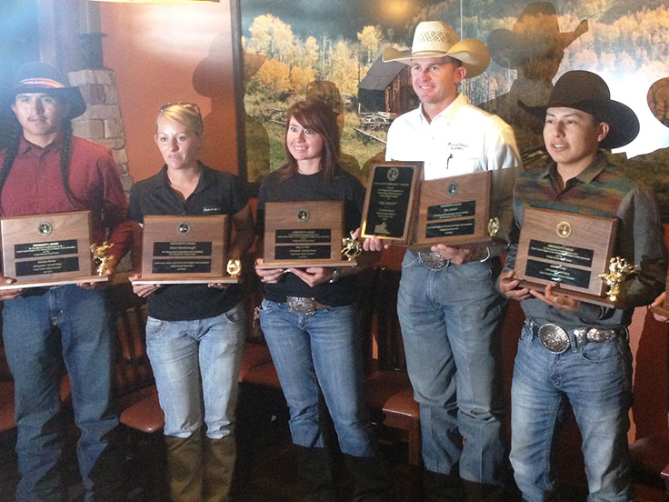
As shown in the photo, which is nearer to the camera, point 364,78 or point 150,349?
point 150,349

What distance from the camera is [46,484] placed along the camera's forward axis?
9.86ft

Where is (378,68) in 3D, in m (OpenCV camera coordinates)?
(0.23, -0.95, 3.62)

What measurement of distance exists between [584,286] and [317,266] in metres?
1.01

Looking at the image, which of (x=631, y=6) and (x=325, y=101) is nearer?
(x=631, y=6)

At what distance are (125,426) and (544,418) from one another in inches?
76.0

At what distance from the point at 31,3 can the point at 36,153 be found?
1.84 m

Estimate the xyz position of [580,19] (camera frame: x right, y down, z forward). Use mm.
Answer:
(1047, -986, 2896)

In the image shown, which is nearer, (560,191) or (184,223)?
(560,191)

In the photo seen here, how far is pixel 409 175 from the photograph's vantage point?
8.44 ft

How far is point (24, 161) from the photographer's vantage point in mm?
2910

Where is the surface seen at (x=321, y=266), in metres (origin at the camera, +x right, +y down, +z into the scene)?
(-0.05, 0.06, 2.66)

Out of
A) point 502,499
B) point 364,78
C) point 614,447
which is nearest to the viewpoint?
point 614,447

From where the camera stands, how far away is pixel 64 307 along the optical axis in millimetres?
2865

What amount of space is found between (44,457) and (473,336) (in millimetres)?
1861

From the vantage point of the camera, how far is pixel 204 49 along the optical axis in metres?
4.20

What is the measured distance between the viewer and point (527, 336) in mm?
2287

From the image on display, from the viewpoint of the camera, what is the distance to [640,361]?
302 centimetres

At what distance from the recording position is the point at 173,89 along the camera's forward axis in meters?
4.30

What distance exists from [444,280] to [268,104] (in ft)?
6.42

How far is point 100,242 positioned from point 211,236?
0.58 m

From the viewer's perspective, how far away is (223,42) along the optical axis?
415 cm

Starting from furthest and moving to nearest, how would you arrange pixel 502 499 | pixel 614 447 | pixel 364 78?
pixel 364 78
pixel 502 499
pixel 614 447
